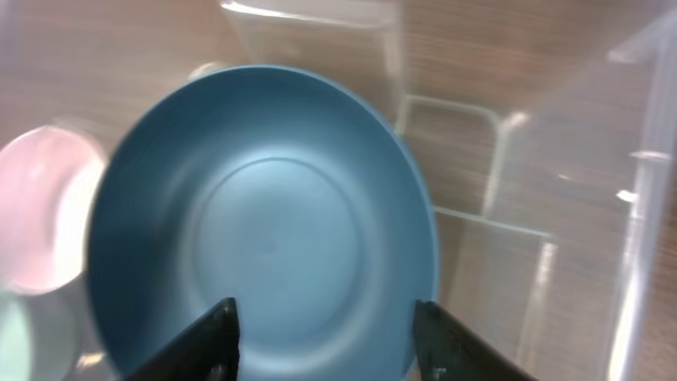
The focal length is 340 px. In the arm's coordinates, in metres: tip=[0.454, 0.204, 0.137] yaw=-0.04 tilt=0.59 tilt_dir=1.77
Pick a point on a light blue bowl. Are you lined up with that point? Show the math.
Light blue bowl: at (261, 206)
Going straight down, the gripper lands at: (363, 275)
Error right in the image: about -0.069 m
Error up in the image: about 0.041 m
Image right, in the arm's axes = (cos(yaw), sin(yaw)) = (cos(-0.04), sin(-0.04)) = (0.999, -0.040)
Image up, in the arm's axes = (-sin(yaw), cos(yaw)) = (0.040, 0.999)
Move = error right * image right + error up * image up = -0.069 * (0.999, -0.040) + 0.041 * (0.040, 0.999) = (-0.067, 0.044) m
New position = tip + move = (0.454, 0.204) + (-0.067, 0.044) = (0.387, 0.248) m
Length of the move = sqrt((-0.067)^2 + 0.044^2) = 0.080 m
Lined up (within 0.02 m)? 0.080 >= 0.02, so no
